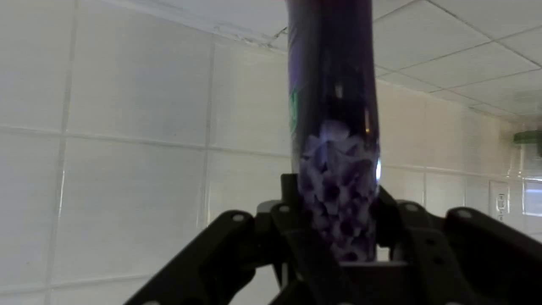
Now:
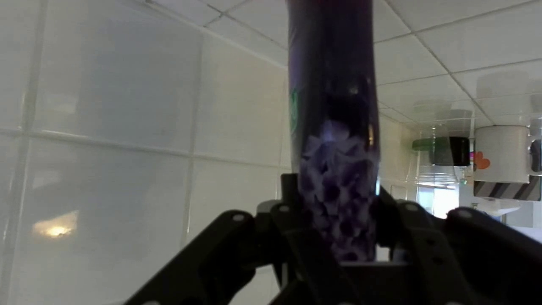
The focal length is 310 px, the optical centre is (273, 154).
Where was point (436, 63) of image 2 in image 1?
[526, 61]
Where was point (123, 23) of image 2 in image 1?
[253, 64]
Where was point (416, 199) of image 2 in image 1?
[522, 195]
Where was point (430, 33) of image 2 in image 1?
[513, 38]
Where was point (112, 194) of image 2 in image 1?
[251, 186]
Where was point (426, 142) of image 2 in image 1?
[532, 135]
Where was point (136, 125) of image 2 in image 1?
[264, 135]
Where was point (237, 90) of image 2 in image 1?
hidden
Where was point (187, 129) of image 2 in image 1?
hidden
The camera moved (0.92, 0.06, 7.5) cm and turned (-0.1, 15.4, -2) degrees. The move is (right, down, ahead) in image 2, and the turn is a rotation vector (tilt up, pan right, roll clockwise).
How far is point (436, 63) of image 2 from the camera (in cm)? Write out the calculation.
In image 1: (526, 61)
Lens distortion: small
With the camera's turn undone = (526, 61) rotated by (0.1, -15.4, 2) degrees = (412, 81)
Shift in x = 412 - 436 = -24 px
Pixels from centre = 412 - 273 = 139 px
Depth = (focal length * move right - pixels from centre * move ahead) / shift = (310 * 0.92 - 139 * 7.5) / (-24) = (285.2 - 1042.5) / (-24) = -757.3 / (-24) = 31.6 cm
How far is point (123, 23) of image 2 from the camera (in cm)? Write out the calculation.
In image 1: (253, 64)
Lens distortion: small
With the camera's turn undone = (253, 64) rotated by (0.1, -15.4, 2) degrees = (169, 56)
Shift in x = 169 - 123 = 46 px
Pixels from centre = 169 - 273 = -104 px
Depth = (focal length * move right - pixels from centre * move ahead) / shift = (310 * 0.92 - (-104) * 7.5) / 46 = (285.2 - (-780)) / 46 = 1065.2 / 46 = 23.2 cm
